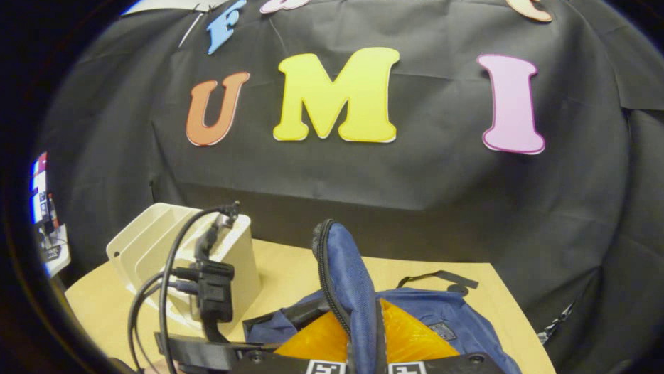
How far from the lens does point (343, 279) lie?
0.123 metres

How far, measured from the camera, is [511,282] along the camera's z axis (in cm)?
47.3

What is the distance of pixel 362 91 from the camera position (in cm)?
54.6

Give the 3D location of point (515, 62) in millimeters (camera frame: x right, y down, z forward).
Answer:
(430, -376, 340)

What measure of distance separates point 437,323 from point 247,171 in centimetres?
67.7

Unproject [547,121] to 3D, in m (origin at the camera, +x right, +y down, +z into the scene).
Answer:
(0.511, -0.200, 0.340)

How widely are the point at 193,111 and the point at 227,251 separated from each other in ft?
2.324

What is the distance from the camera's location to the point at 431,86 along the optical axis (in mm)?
477

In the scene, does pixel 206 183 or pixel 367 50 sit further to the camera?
pixel 206 183

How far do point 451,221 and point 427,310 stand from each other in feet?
0.988

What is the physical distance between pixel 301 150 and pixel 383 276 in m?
0.447

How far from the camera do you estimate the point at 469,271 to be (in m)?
0.518

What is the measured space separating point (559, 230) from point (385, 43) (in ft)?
2.577

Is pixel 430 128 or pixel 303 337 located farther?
pixel 430 128

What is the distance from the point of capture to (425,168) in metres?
0.514

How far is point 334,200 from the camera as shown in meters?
0.609

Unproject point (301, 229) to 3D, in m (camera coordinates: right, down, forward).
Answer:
(-0.095, 0.142, 0.668)

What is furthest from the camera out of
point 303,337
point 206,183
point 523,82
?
point 206,183

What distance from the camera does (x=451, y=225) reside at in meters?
0.528

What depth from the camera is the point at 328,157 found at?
60.7 cm

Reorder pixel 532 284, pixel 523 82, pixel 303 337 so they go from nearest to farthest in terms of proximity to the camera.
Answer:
pixel 303 337, pixel 523 82, pixel 532 284

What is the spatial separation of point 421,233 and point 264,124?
585mm

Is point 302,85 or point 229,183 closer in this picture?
point 302,85
